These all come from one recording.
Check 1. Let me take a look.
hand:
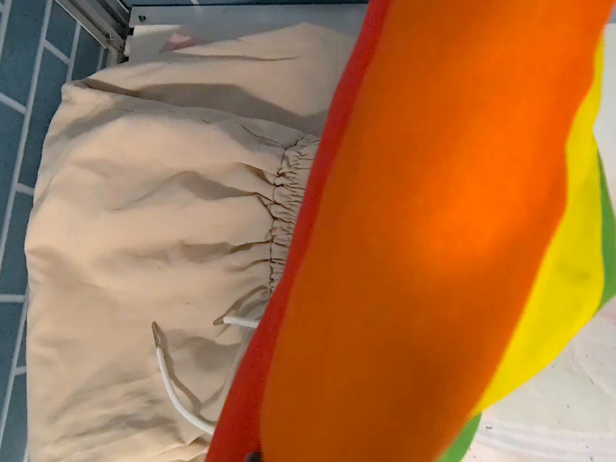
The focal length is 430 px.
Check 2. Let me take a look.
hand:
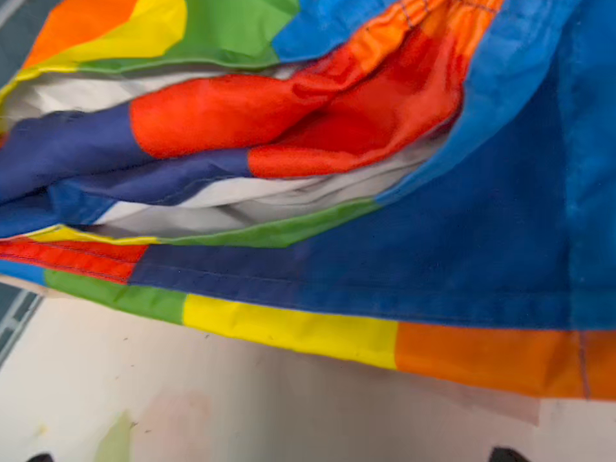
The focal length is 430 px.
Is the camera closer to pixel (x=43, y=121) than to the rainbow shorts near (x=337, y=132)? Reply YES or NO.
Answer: NO.
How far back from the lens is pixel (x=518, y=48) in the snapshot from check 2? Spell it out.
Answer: Eleven centimetres.
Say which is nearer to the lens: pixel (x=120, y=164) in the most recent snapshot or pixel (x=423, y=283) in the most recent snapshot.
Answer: Pixel (x=423, y=283) in the most recent snapshot.
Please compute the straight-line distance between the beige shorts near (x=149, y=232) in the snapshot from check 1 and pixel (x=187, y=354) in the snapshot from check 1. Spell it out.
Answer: Nine centimetres.
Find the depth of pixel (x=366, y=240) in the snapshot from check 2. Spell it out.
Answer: Fourteen centimetres.
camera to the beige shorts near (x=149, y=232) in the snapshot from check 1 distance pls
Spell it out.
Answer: Twenty-nine centimetres.
